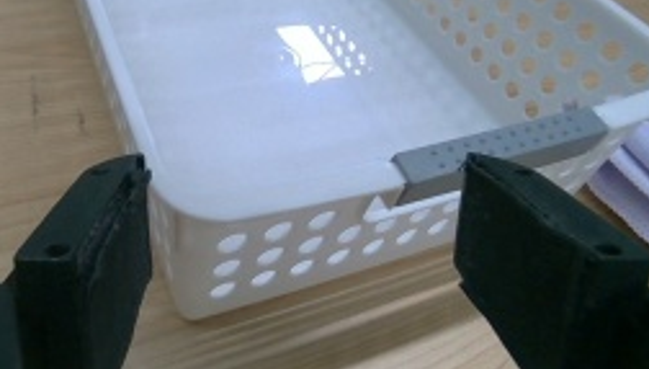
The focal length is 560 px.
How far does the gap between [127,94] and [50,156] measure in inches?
4.08

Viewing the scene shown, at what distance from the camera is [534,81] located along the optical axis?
0.285m

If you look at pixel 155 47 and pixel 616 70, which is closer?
pixel 616 70

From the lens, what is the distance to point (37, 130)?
0.241 metres

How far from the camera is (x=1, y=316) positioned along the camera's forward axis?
0.194 ft

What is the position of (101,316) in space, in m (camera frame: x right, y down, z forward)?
(-0.029, 0.017, 0.071)

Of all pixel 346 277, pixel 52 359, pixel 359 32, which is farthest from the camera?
pixel 359 32

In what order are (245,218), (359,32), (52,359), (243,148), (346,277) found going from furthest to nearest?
(359,32) → (243,148) → (346,277) → (245,218) → (52,359)

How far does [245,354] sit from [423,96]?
177 mm

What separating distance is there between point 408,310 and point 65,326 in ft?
0.574

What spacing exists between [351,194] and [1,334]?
0.341 feet

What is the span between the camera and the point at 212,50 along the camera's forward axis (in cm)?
30.4

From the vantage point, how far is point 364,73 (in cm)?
31.6

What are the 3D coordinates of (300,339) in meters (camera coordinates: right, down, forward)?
(-0.010, 0.056, 0.207)

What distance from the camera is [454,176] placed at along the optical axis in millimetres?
164

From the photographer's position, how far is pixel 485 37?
12.01 inches

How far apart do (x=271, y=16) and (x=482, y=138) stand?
20.1cm

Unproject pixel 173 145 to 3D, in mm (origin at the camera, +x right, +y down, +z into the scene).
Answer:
(-70, -18, 253)

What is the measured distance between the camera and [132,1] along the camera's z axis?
12.56 inches

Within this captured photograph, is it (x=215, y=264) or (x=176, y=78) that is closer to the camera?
(x=215, y=264)

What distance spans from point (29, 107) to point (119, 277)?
210 millimetres

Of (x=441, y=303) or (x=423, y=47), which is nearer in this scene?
(x=441, y=303)

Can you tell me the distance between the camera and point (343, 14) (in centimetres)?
35.1
